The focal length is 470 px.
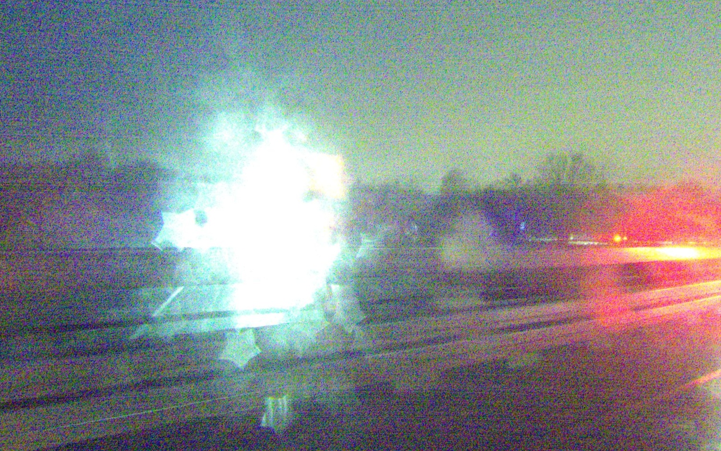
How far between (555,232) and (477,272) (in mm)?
43444

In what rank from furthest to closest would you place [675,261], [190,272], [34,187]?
[34,187], [675,261], [190,272]

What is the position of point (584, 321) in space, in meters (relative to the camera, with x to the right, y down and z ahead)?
(2.08, 0.85, 4.27)

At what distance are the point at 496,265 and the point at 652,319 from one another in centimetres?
233

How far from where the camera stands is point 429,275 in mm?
3547

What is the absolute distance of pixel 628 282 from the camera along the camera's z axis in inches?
289

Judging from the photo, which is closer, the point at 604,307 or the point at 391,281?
the point at 391,281

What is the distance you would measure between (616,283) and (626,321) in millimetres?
2731

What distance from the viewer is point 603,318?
4.50 metres

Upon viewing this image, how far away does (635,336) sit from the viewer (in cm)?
605

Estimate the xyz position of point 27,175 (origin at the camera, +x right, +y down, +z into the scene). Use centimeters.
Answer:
(-2920, -419, 4143)

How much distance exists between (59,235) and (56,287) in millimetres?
47079

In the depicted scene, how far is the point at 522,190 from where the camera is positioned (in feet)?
152

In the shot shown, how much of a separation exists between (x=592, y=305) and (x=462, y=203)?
7.23 feet

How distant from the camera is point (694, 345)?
6.02 m

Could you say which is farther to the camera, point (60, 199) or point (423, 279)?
point (60, 199)

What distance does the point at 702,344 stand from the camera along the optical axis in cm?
605

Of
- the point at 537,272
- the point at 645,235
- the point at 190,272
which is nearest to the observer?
the point at 190,272

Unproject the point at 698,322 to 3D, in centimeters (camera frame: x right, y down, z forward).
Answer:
(525, 145, 711)

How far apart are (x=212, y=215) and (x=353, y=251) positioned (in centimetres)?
6468

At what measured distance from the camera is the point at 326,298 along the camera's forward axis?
10.0 feet

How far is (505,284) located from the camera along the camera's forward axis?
3.95m

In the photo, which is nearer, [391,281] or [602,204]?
[391,281]
